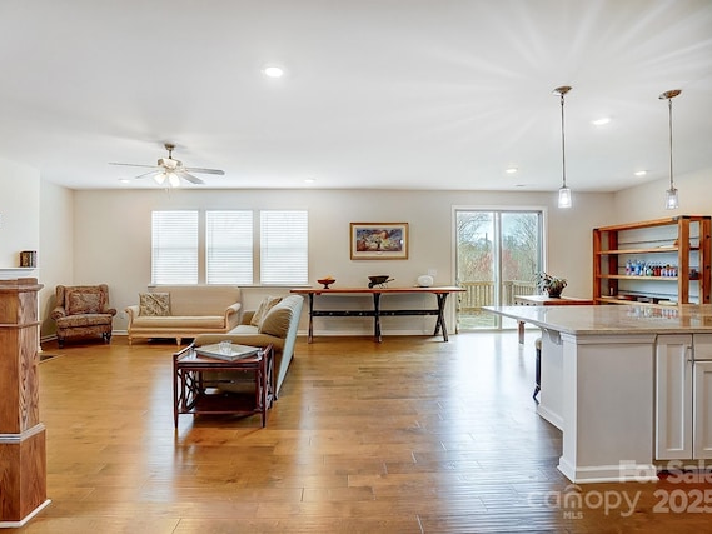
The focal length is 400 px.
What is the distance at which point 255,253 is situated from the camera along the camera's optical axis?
6875 millimetres

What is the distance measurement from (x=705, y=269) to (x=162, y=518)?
6.54 meters

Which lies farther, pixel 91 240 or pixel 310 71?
pixel 91 240

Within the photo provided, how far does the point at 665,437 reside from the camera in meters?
2.32

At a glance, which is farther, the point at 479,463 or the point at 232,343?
the point at 232,343

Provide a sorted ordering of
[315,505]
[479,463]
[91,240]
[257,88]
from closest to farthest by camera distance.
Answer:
[315,505]
[479,463]
[257,88]
[91,240]

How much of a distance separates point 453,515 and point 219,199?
242 inches

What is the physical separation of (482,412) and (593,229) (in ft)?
17.4

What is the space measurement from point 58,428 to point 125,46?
8.99 feet

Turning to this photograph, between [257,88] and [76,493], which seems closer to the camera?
[76,493]

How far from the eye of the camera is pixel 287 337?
11.8ft

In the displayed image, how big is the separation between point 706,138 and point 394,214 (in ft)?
13.4

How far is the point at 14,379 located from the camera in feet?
6.06

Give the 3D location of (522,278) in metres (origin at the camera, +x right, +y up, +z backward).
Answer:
(2.97, -0.20, -7.17)

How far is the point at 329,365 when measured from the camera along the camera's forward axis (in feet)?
15.8

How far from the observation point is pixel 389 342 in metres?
6.33

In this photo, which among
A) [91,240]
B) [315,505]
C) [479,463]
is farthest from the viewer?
[91,240]

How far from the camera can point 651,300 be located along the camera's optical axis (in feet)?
19.7

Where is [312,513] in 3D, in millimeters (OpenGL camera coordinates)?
(-219, -1226, -1971)

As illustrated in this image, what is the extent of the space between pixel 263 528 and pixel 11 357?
1.43m

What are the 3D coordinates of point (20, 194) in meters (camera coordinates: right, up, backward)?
(-4.41, 0.95, -5.13)

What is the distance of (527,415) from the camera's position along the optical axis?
10.6 ft

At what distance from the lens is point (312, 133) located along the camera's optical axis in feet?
13.0
